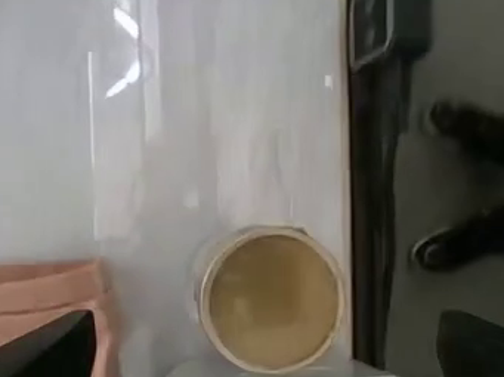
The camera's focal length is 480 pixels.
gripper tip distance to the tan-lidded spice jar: 80 millimetres
